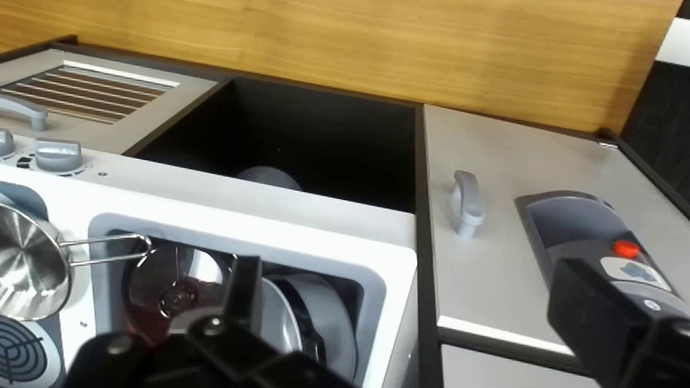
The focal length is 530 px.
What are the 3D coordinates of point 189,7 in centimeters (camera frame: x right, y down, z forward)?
(-25.1, -30.0, 85.5)

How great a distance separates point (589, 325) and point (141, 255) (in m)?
0.369

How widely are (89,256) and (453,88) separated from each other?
0.606 metres

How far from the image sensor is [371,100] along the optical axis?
824mm

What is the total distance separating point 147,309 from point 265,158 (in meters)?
0.438

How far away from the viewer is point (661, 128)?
3.757ft

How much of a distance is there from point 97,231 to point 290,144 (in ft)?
1.497

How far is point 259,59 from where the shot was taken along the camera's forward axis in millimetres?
877

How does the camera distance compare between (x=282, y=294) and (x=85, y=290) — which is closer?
(x=282, y=294)

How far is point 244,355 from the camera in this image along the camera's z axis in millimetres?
103

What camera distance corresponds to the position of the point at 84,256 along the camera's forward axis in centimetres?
45.4

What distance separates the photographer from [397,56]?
84.9 centimetres

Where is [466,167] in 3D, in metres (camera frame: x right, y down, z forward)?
(0.136, -0.030, 0.614)

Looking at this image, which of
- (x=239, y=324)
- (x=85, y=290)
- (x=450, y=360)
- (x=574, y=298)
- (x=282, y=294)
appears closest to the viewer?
(x=239, y=324)

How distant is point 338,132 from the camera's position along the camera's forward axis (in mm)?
848

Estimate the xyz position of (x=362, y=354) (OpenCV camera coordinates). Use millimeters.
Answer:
(14, 139, 460)

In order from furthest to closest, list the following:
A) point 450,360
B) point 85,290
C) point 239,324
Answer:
point 85,290, point 450,360, point 239,324

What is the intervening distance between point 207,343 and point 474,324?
0.276 meters

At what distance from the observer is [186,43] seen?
879mm

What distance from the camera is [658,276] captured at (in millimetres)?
408

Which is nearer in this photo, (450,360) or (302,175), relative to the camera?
(450,360)

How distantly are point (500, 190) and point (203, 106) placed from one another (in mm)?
404

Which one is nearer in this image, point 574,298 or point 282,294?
point 574,298
